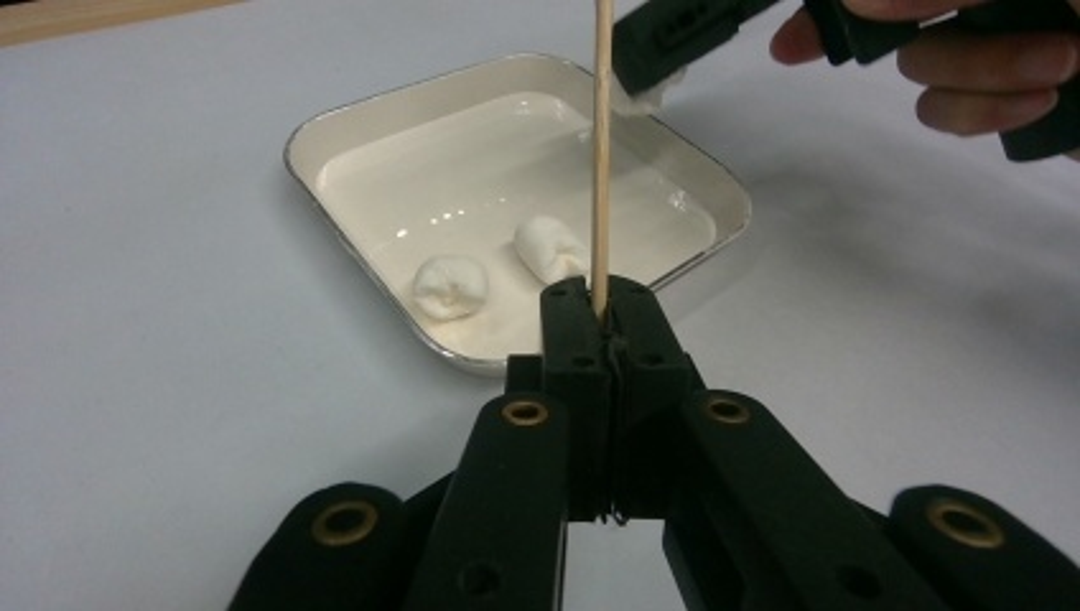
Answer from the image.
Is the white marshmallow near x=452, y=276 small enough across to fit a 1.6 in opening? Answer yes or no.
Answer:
yes
